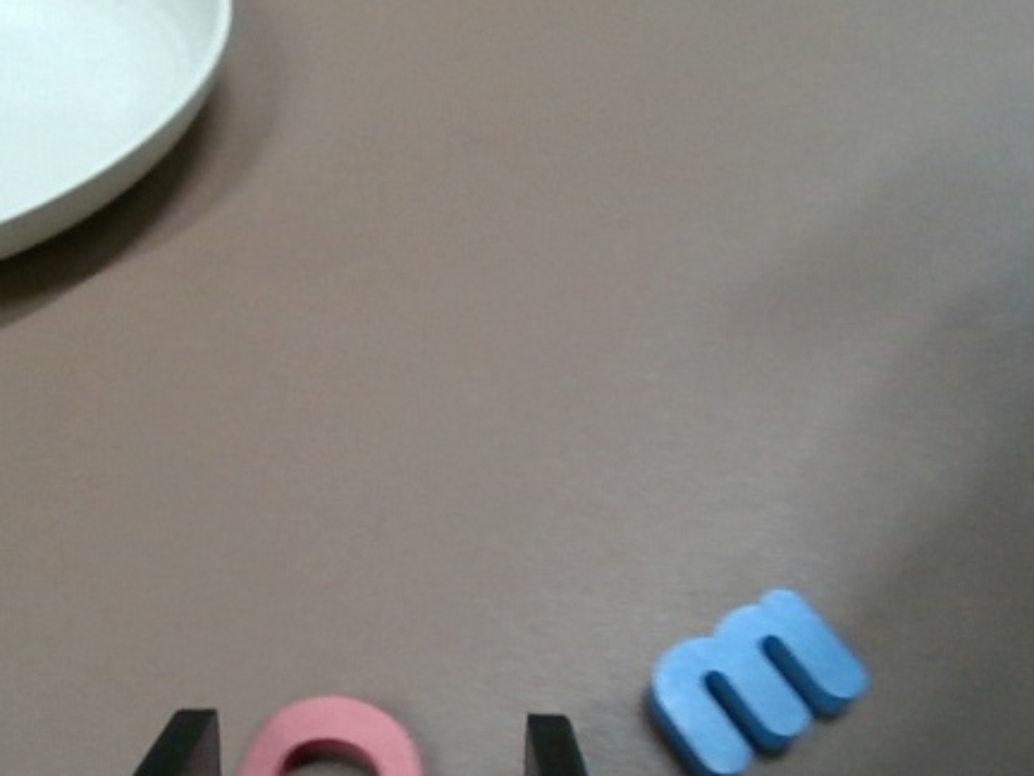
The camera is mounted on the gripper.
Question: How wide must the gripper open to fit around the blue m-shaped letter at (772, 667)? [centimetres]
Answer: That'd be about 2.2 centimetres.

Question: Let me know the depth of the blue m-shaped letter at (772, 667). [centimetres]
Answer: 16.8 centimetres or so.

